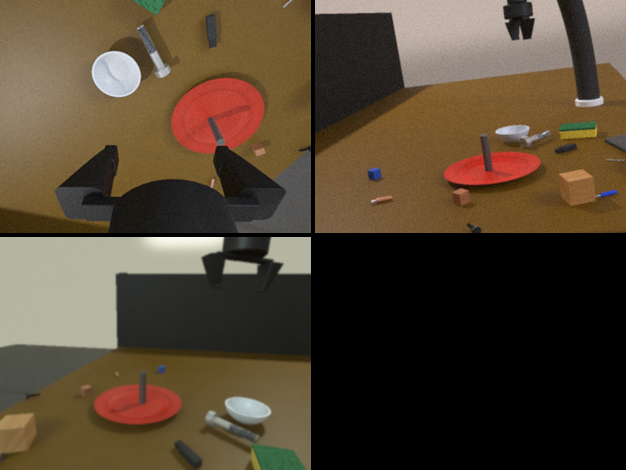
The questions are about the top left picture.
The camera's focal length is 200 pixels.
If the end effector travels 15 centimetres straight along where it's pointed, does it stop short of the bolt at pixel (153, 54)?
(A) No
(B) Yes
(B) Yes
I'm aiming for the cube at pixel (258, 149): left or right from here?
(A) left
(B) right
(B) right
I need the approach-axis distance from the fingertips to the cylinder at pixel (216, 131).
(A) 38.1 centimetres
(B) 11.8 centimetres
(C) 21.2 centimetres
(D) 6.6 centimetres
(C) 21.2 centimetres
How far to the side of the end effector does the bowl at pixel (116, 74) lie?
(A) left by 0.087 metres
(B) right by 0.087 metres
(A) left by 0.087 metres
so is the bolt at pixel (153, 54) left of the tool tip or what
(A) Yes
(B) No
(A) Yes
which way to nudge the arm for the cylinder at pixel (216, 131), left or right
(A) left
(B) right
(B) right
